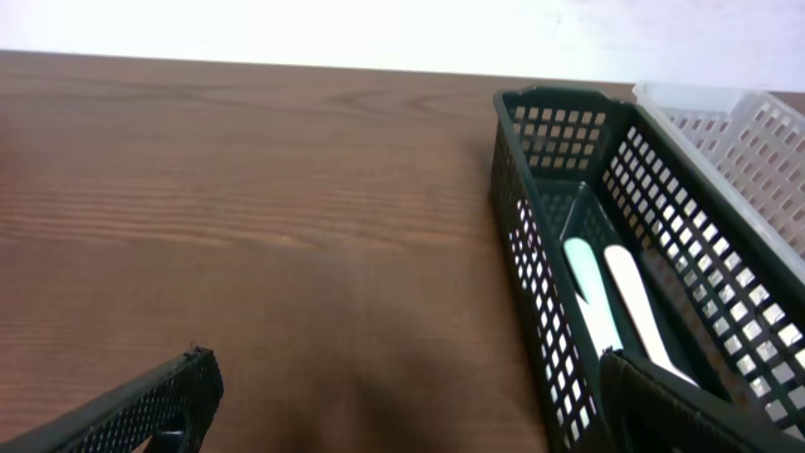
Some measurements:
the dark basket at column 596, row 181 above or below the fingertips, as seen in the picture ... Above
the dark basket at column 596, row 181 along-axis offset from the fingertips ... 11.3 inches
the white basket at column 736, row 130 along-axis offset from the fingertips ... 12.2 inches
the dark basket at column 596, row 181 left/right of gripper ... Right
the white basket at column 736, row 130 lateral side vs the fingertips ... Right
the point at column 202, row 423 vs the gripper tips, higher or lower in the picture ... Lower
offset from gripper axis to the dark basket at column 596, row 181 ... 7.1 inches to the right, then 2.2 inches down
